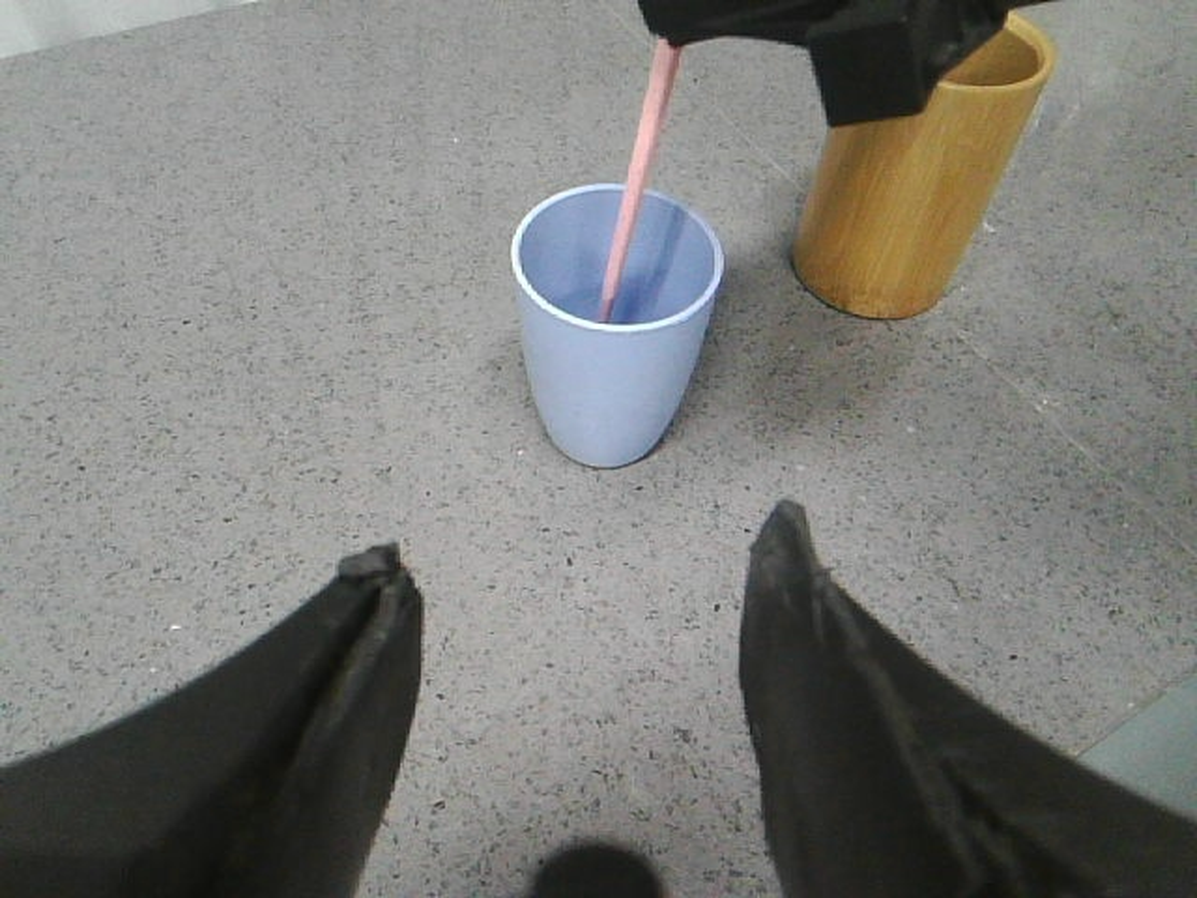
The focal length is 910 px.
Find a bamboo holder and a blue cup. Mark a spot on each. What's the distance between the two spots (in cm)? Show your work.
Bamboo holder: pixel (904, 186), depth ≈ 40.6 cm
Blue cup: pixel (608, 382), depth ≈ 34.0 cm
Offset in the image plane ≈ 15.8 cm
Depth offset = 40.6 - 34.0 = 6.6 cm
Total distance = sqrt(offset in the image plane^2 + depth offset^2) = sqrt(15.8^2 + 6.6^2) = 17.1 cm
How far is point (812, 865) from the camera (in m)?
0.094
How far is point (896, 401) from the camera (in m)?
0.436
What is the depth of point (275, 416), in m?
0.416
